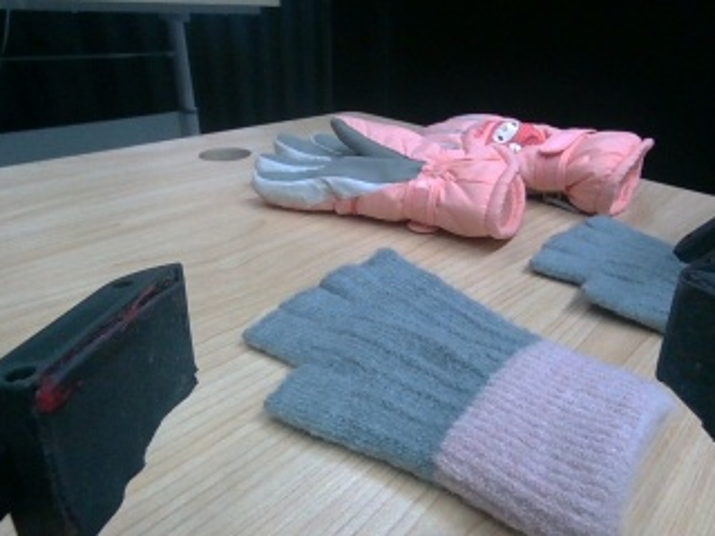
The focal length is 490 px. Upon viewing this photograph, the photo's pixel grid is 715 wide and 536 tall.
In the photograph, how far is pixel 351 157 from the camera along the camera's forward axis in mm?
351

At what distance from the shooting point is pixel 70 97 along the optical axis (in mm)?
1095

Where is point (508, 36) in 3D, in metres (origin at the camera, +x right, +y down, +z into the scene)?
(0.232, -0.355, 0.731)

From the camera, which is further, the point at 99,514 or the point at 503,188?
the point at 503,188

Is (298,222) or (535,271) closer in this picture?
(535,271)

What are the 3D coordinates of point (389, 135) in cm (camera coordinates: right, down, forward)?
(2.5, -10.0, 36.6)

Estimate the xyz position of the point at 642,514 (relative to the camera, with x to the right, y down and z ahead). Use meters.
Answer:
(0.087, 0.076, 0.143)

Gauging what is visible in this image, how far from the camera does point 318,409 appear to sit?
171 millimetres

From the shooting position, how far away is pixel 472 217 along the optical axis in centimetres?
28.7

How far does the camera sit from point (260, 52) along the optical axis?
121.8cm

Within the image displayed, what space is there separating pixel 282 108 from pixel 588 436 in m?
1.27

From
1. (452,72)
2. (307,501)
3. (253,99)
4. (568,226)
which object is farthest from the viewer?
(253,99)

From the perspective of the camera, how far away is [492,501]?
0.14 m

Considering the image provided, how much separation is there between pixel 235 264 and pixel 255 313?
0.05 meters

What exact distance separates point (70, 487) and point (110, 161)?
45.3 cm

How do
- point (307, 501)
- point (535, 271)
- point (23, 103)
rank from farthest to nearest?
point (23, 103) → point (535, 271) → point (307, 501)

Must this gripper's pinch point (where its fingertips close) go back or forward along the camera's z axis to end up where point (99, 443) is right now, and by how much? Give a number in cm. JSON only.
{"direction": "back", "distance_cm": 4.4}

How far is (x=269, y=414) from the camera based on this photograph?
0.593ft

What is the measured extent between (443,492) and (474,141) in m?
0.29

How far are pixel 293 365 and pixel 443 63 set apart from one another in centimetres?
77.1

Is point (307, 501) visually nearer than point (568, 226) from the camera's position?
Yes

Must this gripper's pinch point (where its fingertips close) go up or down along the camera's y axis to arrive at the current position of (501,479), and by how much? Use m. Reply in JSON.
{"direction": "down", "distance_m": 0.054}

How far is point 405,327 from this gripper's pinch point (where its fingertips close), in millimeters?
98

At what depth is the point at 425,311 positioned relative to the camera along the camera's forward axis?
22.0 centimetres

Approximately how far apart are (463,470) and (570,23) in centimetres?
69.9

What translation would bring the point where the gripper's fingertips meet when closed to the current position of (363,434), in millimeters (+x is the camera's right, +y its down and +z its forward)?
(-13, 48, 49)

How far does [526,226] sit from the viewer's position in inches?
13.15
